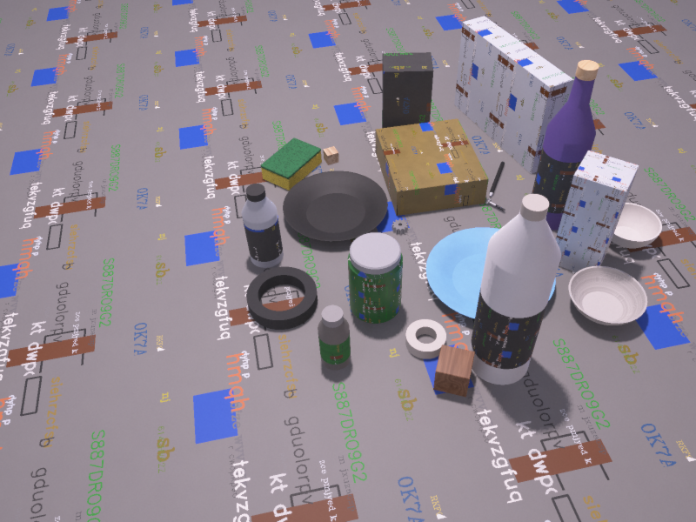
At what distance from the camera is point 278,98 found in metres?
1.46

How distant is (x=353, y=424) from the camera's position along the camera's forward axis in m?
0.90

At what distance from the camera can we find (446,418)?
2.941ft

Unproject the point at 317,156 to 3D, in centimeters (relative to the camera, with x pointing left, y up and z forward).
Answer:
(5.9, 20.7, 127.4)

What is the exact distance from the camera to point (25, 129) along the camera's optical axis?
1.41 meters

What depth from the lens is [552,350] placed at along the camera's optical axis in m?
0.97

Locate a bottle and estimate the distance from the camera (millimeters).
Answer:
(334, 338), 903 millimeters

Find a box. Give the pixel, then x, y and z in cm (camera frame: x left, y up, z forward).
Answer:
(430,167), at (-15.1, 17.1, 118.3)

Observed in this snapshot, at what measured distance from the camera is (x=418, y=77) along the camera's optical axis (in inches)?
47.68

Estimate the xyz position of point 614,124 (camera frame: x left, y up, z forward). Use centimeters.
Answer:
(-55.9, 28.6, 135.4)

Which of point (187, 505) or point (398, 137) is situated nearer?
point (187, 505)

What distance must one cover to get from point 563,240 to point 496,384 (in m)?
0.27

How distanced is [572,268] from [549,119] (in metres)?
0.28

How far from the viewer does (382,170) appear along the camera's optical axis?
1263 mm

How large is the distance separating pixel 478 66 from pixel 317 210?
1.452 ft

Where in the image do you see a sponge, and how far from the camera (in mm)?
(291, 163), 1242 mm

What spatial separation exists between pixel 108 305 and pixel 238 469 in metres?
0.38

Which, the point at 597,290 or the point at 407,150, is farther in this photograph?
the point at 407,150

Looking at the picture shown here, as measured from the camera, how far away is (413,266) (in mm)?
1095

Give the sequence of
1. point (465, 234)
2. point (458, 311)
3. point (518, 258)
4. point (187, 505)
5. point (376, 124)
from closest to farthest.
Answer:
point (518, 258)
point (187, 505)
point (458, 311)
point (465, 234)
point (376, 124)
